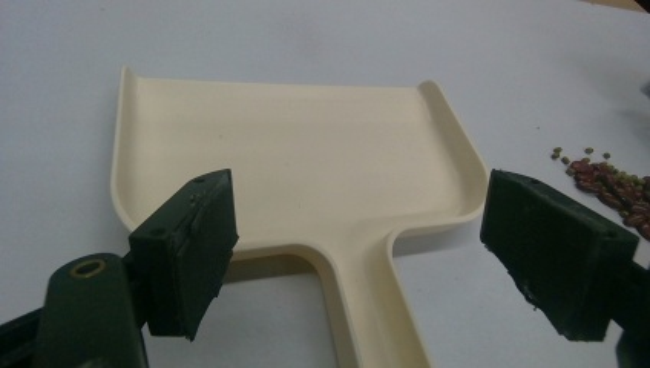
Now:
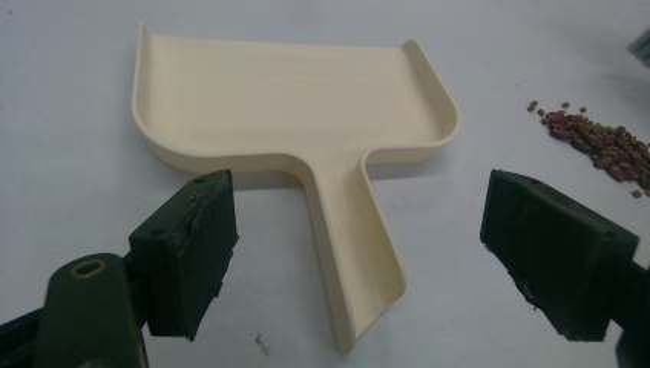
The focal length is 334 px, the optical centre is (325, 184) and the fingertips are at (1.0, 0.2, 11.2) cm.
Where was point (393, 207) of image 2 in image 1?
[419, 291]
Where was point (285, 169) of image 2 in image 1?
[297, 253]
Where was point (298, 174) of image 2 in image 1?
[311, 259]
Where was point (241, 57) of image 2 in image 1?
[240, 103]
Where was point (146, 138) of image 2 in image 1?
[127, 228]
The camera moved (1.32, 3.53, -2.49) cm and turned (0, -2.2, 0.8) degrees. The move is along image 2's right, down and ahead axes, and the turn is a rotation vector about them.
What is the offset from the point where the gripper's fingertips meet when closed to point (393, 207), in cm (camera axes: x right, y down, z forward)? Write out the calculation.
In image 1: (419, 291)
Lens distortion: small
With the camera's turn undone = (419, 291) rotated by (0, 2.2, -0.8) degrees = (435, 291)
Shift in y = 291 − 207 = 84 px
Pixels from centre = 291 − 184 = 107 px
Depth = (focal length × move down − pixels from centre × move ahead) / shift = (334 × 3.53 − 107 × (-2.49)) / 84 = (1179.02 − (-266.43)) / 84 = 1445.45 / 84 = 17.2 cm
Right of the camera = (x − centre x) × depth / focal length = (393 − 325) × 17.2 / 334 = 3.5 cm
Down from the camera = (y − centre y) × depth / focal length = (207 − 184) × 17.2 / 334 = 1.2 cm
From the fingertips = (right, down, depth) − fingertips = (3.5, 1.2, 17.2) − (1.0, 0.2, 11.2) = (2.5, 1.0, 6.0) cm
Between the fingers? no
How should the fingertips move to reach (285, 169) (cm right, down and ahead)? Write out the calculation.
In image 1: (297, 253)
Lens distortion: small
With the camera's turn undone = (297, 253) rotated by (0, 2.2, -0.8) degrees = (311, 253)
Shift in y = 253 − 169 = 84 px
Pixels from centre = 253 − 184 = 69 px
Depth = (focal length × move down − pixels from centre × move ahead) / shift = (334 × 3.53 − 69 × (-2.49)) / 84 = (1179.02 − (-171.81)) / 84 = 1350.83 / 84 = 16.1 cm
Right of the camera = (x − centre x) × depth / focal length = (285 − 325) × 16.1 / 334 = -1.9 cm
Down from the camera = (y − centre y) × depth / focal length = (169 − 184) × 16.1 / 334 = -0.7 cm
From the fingertips = (right, down, depth) − fingertips = (-1.9, -0.7, 16.1) − (1.0, 0.2, 11.2) = (-2.9, -0.9, 4.9) cm
Between the fingers? no
